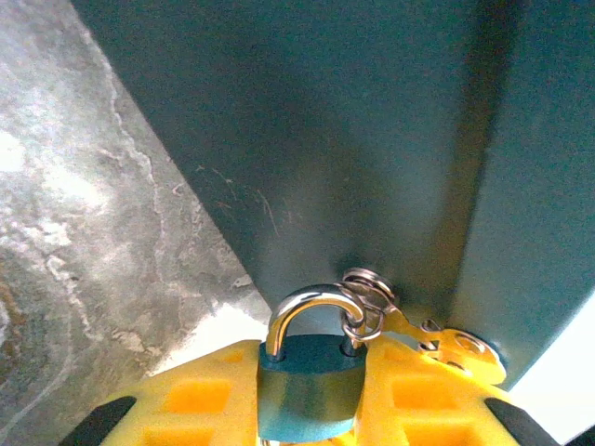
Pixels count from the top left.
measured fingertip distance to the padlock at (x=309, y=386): 1.8 cm
